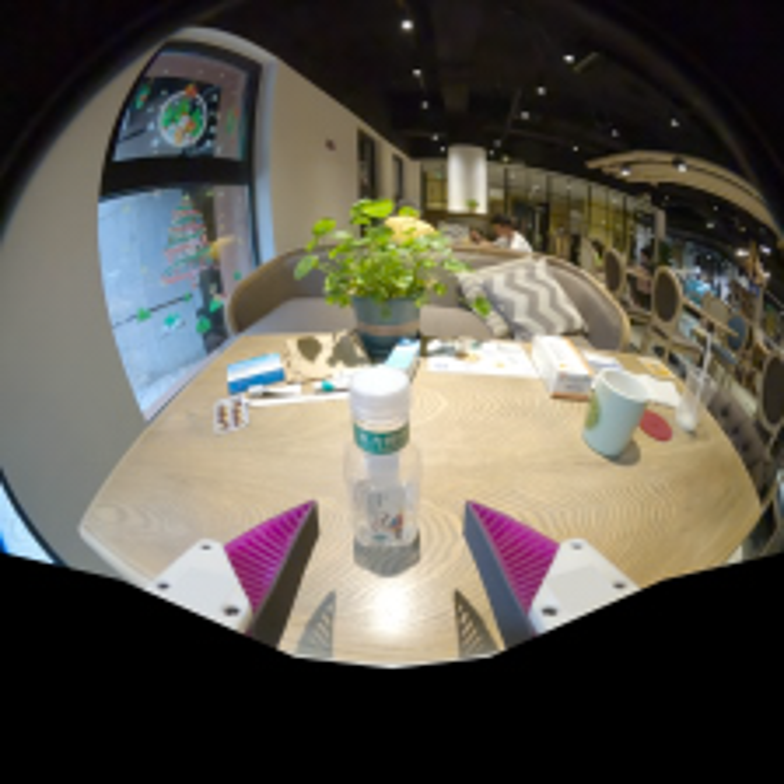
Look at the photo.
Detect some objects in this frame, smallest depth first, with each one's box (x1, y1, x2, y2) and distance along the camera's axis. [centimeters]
1. clear plastic bottle: [343, 368, 420, 546], 20.8 cm
2. light green cup: [584, 368, 648, 458], 30.0 cm
3. white tissue box: [532, 336, 592, 399], 45.7 cm
4. blue and white box: [228, 354, 287, 396], 48.7 cm
5. potted green plant: [294, 200, 469, 360], 48.9 cm
6. blue and white box: [385, 340, 420, 378], 50.4 cm
7. gray chevron pillow: [483, 262, 588, 340], 119.4 cm
8. gray sofa: [228, 245, 630, 350], 146.1 cm
9. wooden chair: [606, 248, 651, 326], 218.0 cm

